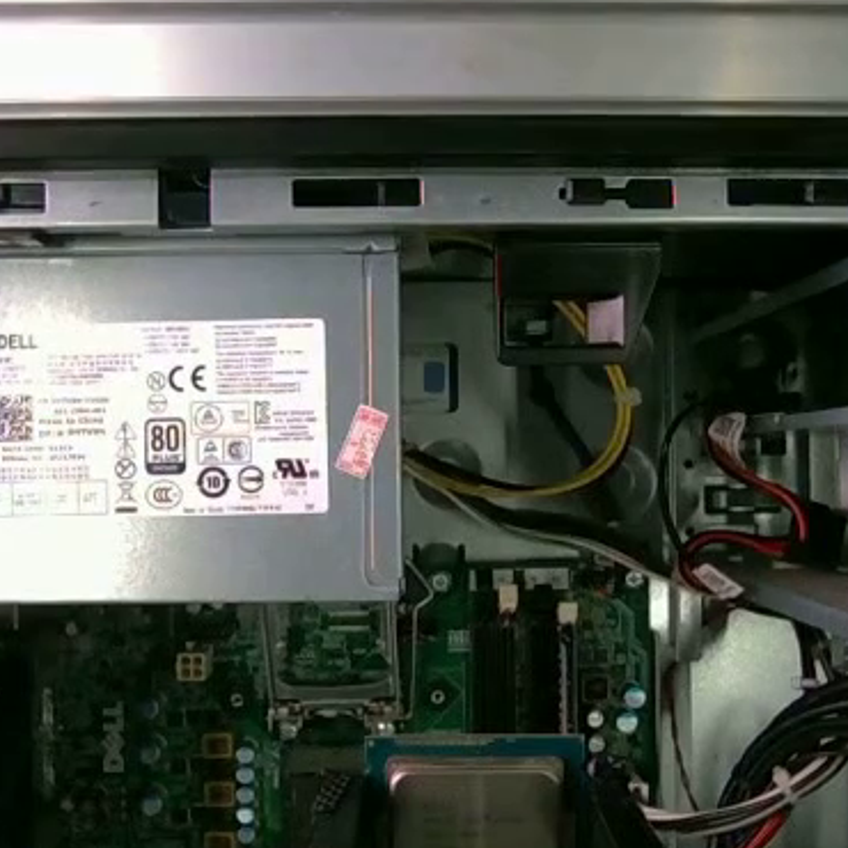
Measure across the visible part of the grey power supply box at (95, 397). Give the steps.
Physical size ~ 7.7 cm
Endpoints: (94, 245), (98, 598)
Apparent size = sqrt((98 - 94)**2 + (598 - 245)**2) = 353 px
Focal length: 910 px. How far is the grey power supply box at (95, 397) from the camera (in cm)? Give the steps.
Depth = focal length * physical size / apparent size = 910 * 7.7 / 353 = 19.8 cm
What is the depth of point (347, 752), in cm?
33.6
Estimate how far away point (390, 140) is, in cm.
18.3
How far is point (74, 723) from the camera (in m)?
0.337
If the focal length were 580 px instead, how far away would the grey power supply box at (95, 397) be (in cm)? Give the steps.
Depth = focal length * physical size / apparent size = 580 * 7.7 / 353 = 12.7 cm
